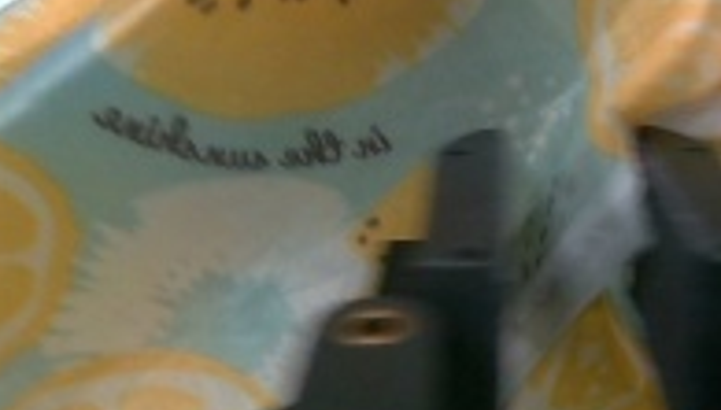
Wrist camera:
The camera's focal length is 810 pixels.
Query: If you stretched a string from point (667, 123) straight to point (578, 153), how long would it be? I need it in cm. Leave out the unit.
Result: 1.2
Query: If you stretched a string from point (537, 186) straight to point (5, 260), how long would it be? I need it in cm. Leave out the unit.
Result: 6.3
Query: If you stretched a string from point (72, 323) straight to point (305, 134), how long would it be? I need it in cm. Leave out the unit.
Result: 3.7
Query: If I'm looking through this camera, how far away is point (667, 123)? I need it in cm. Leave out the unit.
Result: 9.4
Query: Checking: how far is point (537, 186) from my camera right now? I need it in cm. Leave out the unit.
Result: 9.5
